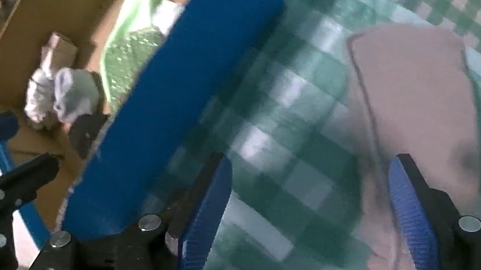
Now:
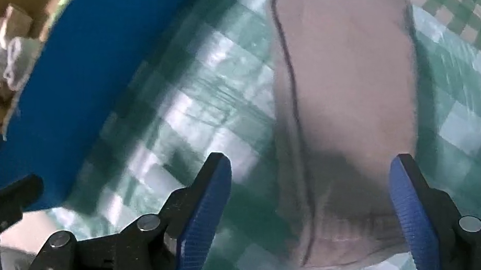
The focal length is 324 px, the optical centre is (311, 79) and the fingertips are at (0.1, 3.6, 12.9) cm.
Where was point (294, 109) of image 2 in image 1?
[376, 145]
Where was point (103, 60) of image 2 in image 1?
[181, 99]
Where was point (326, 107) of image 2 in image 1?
[403, 142]
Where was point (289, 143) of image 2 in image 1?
[372, 175]
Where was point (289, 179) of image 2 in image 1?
[374, 206]
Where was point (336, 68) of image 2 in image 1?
[413, 108]
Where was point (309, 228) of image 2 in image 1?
[396, 246]
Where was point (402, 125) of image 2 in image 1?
[468, 157]
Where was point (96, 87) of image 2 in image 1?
[170, 124]
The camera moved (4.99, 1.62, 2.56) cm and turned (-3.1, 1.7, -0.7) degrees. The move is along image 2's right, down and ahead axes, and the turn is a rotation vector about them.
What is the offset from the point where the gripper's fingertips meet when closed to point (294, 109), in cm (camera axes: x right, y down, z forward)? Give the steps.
Same point in image 1: (376, 145)
Lens distortion: small
With the camera's turn undone = (376, 145) rotated by (3.1, -1.7, 0.7) degrees = (365, 127)
Shift in x = 365 − 294 = 71 px
Pixels from centre = 365 − 311 = 54 px
Depth = (focal length × move right − pixels from centre × move ahead) / shift = (324 × 4.99 − 54 × 2.56) / 71 = (1616.76 − 138.24) / 71 = 1478.52 / 71 = 20.8 cm
Right of the camera = (x − centre x) × depth / focal length = (294 − 311) × 20.8 / 324 = -1.1 cm
Down from the camera = (y − centre y) × depth / focal length = (109 − 79) × 20.8 / 324 = 1.9 cm
Offset = (right, down, depth) − fingertips = (-1.1, 1.9, 20.8) − (0.1, 3.6, 12.9) = (-1.2, -1.7, 7.9) cm
Is that point where the fingertips would close? no
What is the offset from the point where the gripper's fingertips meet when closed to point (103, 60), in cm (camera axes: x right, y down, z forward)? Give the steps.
Same point in image 1: (181, 99)
Lens distortion: too large to triangulate
Depth by eye ≈ 21.2 cm
Right of the camera ≈ -16.0 cm
Down from the camera ≈ -1.4 cm
Offset = (right, down, depth) − fingertips = (-16.0, -1.4, 21.2) − (0.1, 3.6, 12.9) = (-16.1, -5.0, 8.3) cm
Is that point where the fingertips would close? no
